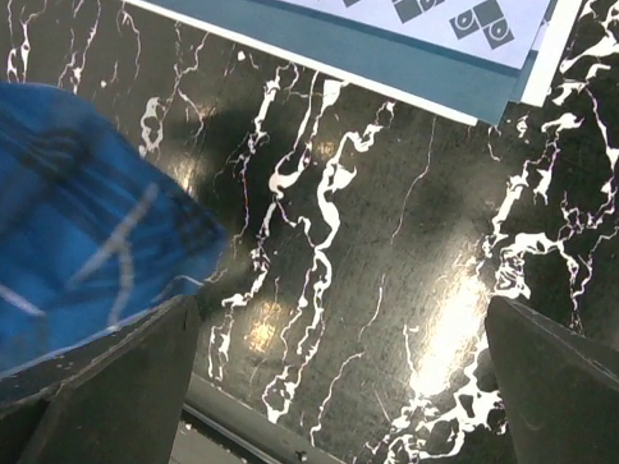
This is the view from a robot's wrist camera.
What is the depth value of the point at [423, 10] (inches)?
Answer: 13.0 inches.
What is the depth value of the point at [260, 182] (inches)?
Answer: 15.3 inches.
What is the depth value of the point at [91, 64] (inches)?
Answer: 17.5 inches.
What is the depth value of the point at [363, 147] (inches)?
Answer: 13.9 inches.
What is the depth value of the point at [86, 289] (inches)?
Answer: 9.2 inches.
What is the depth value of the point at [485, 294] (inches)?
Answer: 12.8 inches.
